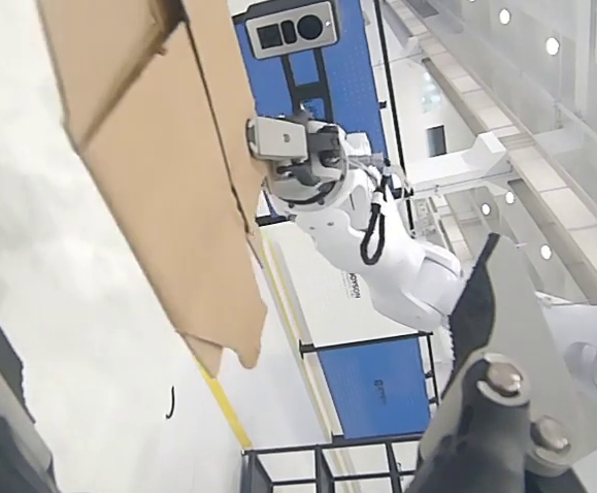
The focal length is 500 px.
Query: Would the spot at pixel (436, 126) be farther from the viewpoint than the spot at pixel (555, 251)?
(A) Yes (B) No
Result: A
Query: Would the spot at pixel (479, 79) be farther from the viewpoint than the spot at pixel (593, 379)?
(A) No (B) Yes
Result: B
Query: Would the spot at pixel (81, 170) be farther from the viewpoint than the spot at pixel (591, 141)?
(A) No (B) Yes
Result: A
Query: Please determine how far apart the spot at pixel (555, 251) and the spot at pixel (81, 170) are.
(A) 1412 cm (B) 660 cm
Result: B
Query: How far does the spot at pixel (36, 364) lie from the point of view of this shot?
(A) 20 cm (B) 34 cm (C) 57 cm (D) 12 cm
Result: B
